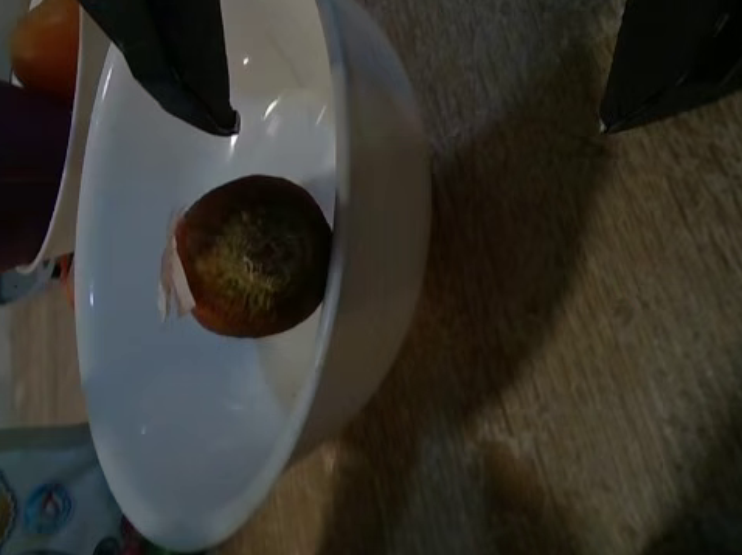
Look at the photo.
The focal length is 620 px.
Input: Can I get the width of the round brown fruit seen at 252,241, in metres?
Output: 0.02 metres or so.
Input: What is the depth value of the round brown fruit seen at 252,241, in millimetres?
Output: 96 millimetres.
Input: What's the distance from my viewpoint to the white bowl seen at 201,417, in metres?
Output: It's roughly 0.18 metres from the lens.
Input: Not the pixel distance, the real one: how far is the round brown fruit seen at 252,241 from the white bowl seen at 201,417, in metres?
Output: Roughly 0.11 metres.
